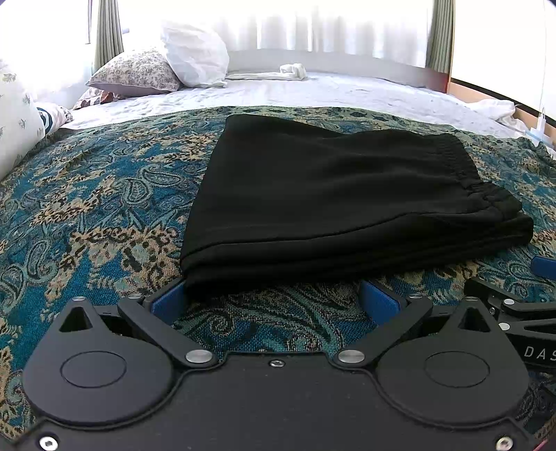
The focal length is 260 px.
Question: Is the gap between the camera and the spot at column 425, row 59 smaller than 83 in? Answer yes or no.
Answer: Yes.

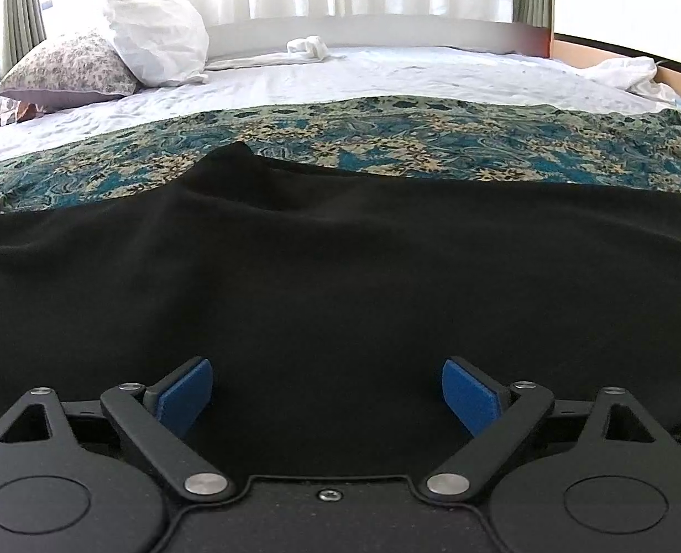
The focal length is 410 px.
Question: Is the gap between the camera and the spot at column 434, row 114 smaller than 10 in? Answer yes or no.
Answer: No.

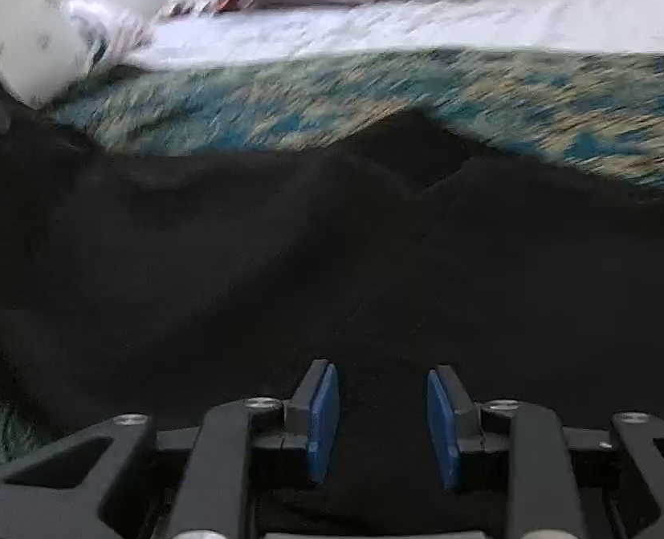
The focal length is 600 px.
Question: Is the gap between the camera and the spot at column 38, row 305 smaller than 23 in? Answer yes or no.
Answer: Yes.

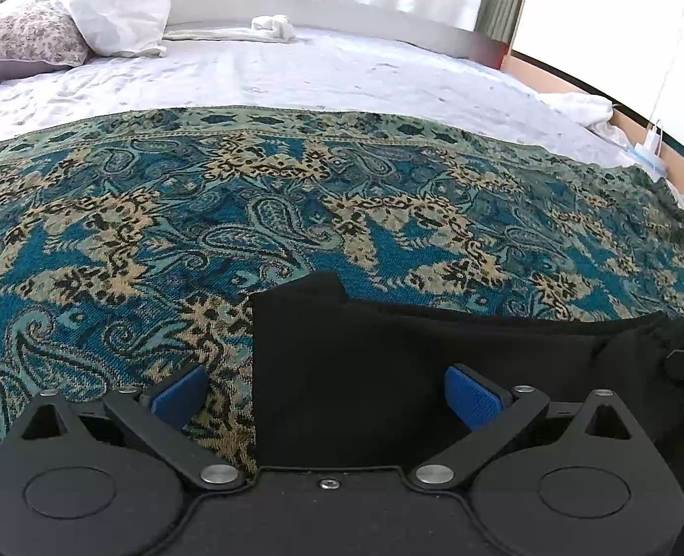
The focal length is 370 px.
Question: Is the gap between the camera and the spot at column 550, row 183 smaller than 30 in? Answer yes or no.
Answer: Yes.

